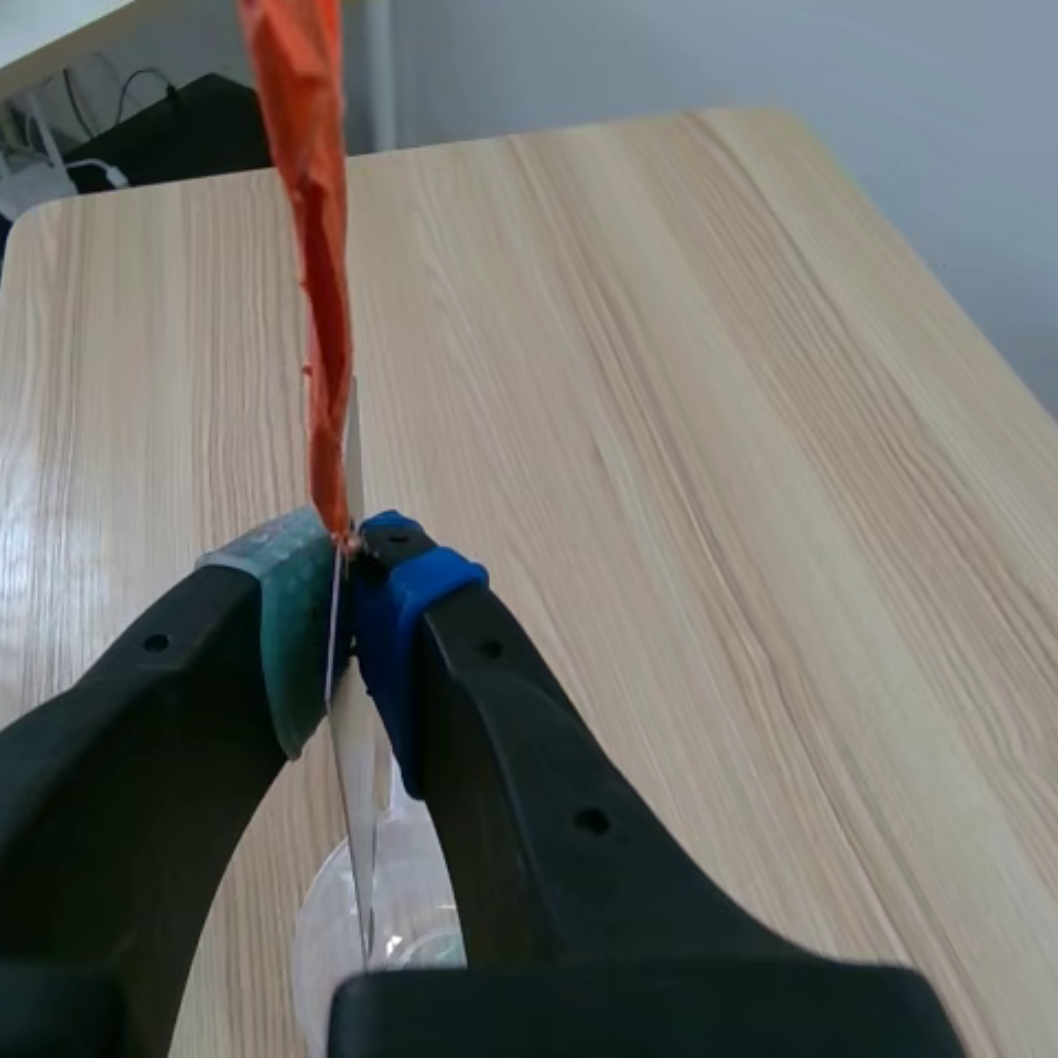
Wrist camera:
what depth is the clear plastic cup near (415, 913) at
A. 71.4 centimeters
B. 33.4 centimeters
B. 33.4 centimeters
